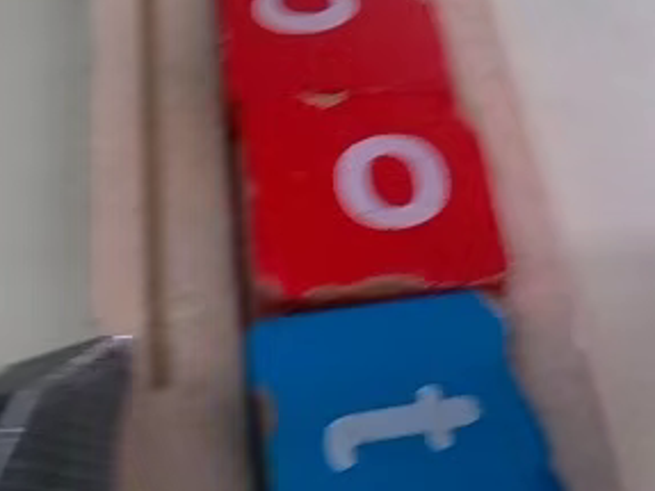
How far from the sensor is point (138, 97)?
126 millimetres

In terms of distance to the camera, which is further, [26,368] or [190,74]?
[190,74]

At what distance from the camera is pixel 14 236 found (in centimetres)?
11.5

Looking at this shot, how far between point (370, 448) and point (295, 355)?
14mm

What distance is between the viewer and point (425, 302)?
0.103 m

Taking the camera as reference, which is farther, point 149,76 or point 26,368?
point 149,76

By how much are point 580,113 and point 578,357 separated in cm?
4.1

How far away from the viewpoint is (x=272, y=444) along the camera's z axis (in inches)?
3.66

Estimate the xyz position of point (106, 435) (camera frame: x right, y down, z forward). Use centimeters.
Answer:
(-2.3, 1.9, 9.1)

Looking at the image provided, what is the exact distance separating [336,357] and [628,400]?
1.38 inches

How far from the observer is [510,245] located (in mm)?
114

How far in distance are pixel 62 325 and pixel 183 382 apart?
17 mm

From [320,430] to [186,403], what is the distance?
17 millimetres

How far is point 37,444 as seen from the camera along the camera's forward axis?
0.074 m

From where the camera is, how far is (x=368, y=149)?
11.5cm

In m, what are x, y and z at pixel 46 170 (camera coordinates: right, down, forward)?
(-0.037, -0.010, 0.121)

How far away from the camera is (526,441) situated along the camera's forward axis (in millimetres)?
94

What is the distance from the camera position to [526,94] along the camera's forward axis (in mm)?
132

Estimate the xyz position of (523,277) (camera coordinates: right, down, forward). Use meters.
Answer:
(0.024, 0.004, 0.111)

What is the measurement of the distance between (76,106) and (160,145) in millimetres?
15
